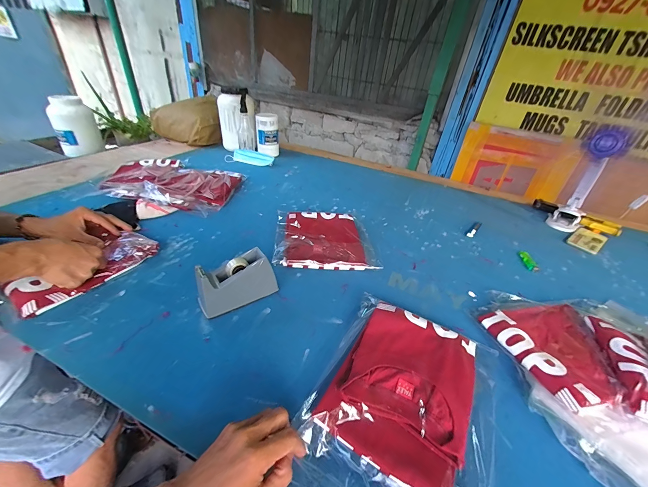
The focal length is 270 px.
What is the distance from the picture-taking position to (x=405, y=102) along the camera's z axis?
1.35 meters

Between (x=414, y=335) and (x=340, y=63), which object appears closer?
(x=414, y=335)

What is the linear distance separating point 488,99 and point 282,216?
1.03 metres

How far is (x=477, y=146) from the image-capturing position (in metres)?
1.20

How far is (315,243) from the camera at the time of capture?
2.184 ft

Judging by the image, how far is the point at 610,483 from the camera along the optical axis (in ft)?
1.10

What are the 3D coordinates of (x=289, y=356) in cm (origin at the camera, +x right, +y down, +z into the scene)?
(-5.7, 18.5, 44.5)

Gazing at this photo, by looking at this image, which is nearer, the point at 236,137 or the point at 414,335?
the point at 414,335

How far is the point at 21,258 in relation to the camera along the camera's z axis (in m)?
0.42

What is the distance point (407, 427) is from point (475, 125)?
125.1cm

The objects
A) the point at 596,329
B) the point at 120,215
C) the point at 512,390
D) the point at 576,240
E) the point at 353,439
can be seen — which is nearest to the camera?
the point at 353,439

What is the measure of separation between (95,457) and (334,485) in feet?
2.49

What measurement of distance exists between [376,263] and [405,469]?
38.4 cm

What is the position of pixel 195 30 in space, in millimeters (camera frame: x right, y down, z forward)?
(-747, -1233, 1581)

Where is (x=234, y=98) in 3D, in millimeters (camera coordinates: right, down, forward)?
(-379, -612, 1148)

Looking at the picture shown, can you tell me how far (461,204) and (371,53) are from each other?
2.969ft

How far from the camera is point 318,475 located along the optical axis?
321 mm

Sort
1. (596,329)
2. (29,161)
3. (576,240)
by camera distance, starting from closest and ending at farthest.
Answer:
(596,329) < (576,240) < (29,161)

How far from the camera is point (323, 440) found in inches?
13.34

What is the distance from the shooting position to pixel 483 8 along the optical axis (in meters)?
1.05

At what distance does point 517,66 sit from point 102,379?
1.54 m

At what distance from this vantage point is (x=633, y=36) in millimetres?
910

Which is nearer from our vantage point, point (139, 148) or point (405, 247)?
point (405, 247)
